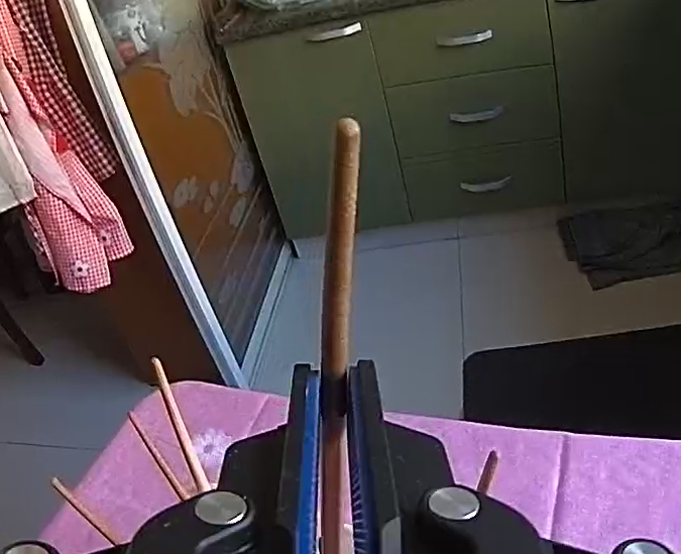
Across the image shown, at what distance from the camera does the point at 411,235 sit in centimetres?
194.2

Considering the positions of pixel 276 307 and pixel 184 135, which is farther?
pixel 276 307

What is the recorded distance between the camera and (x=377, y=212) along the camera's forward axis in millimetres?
1887

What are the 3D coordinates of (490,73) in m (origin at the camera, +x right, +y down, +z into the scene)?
(0.400, -0.533, 1.549)

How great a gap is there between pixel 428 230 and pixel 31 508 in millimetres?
1413

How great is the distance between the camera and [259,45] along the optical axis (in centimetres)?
157.4

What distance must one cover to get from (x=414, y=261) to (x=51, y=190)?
43.59 inches

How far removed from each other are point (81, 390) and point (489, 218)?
1350 mm

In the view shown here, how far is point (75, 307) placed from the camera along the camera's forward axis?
211.9 centimetres

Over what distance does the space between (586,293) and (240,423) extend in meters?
1.293

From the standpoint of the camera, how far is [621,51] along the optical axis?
4.742 feet

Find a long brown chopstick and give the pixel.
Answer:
(339, 268)

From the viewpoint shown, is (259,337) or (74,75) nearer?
(74,75)

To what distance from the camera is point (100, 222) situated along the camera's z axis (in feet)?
3.979

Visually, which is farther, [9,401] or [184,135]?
[9,401]

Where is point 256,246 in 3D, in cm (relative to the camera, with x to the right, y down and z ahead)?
(-24.3, -8.7, 180.0)

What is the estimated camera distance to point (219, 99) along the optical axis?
1.630m

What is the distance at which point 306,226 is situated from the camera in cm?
196.7
